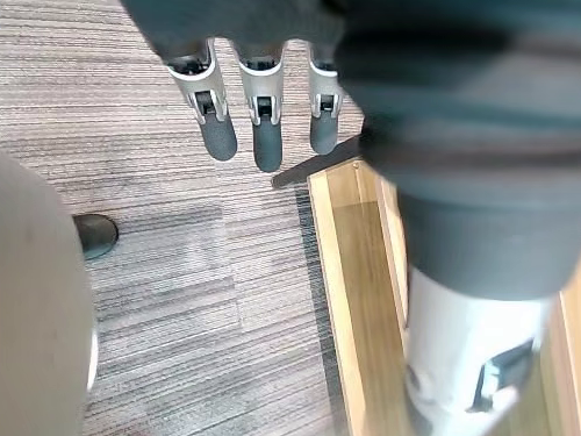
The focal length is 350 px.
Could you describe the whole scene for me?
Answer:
A robot hand with dark fingertips and silvery joints reaches in from the top, with a blurry dark and white part of the robot on the right. Below it are a grey striped carpet and a light wooden structure with raised edges. A pale rounded shape fills part of the left side, with a small dark rounded piece beside it.
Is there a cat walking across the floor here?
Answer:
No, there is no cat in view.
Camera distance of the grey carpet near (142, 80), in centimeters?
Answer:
Roughly 51.8 cm.
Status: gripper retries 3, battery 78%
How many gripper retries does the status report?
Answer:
The status reports 3 gripper retries.
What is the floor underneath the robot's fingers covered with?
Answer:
Below the robot's fingers is a grey, streaky striped carpet.
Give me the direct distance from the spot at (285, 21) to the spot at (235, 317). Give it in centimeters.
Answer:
roughly 54.3 cm
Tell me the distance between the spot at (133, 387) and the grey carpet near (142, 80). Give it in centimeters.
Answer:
Straight line: 44.6 cm.
